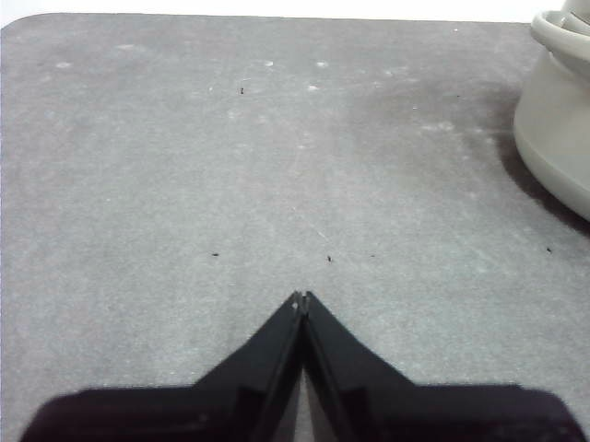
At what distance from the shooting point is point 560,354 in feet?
0.73

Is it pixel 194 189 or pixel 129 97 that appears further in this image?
pixel 129 97

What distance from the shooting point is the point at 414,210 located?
308 mm

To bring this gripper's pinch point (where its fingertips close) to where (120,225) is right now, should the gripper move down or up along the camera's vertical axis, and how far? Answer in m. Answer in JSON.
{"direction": "up", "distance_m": 0.027}

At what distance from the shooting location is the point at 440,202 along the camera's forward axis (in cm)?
31.7

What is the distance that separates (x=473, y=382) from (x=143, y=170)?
27.1 centimetres

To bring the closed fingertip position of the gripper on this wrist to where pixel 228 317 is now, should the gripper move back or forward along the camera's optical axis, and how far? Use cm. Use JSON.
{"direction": "forward", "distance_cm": 10.8}

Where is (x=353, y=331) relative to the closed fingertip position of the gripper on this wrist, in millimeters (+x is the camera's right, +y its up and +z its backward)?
(27, -30, -104)

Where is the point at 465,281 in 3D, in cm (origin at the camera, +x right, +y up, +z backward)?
(10.0, -3.7, -25.8)

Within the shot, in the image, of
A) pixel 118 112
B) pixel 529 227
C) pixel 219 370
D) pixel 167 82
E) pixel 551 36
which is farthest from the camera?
pixel 167 82

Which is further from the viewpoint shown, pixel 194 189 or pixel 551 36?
pixel 194 189

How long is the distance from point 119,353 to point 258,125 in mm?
244

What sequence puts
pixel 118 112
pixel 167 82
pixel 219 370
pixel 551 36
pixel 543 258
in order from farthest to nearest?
pixel 167 82
pixel 118 112
pixel 543 258
pixel 551 36
pixel 219 370

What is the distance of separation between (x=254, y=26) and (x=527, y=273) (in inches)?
20.51

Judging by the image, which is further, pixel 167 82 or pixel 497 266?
pixel 167 82

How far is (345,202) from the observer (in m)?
0.31

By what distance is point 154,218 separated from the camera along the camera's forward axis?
289 millimetres

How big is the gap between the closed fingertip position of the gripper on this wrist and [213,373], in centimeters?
4.5

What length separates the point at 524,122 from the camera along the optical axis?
33.1cm

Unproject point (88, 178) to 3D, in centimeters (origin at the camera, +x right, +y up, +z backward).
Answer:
(-16.3, 3.3, -32.1)

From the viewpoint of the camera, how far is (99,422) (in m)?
0.05

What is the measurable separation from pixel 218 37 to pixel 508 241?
1.538 ft

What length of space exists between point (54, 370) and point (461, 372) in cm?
20.1

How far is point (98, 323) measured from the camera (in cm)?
22.5

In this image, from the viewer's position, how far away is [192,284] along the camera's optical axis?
248 millimetres

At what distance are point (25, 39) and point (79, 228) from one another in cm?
41.7

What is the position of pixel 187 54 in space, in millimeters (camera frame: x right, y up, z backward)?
(-142, 207, -522)
